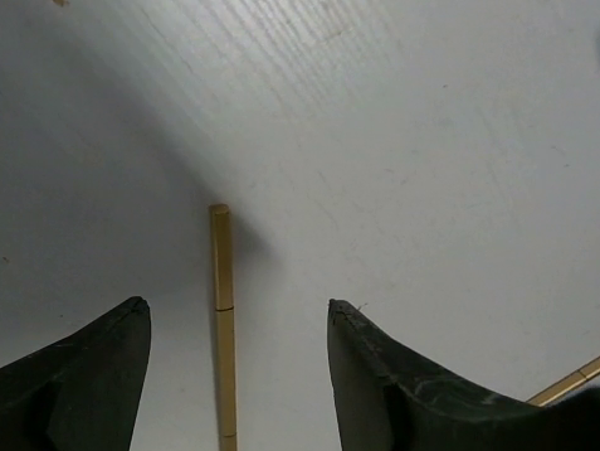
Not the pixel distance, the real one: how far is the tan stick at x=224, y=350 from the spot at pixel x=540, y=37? 0.158 meters
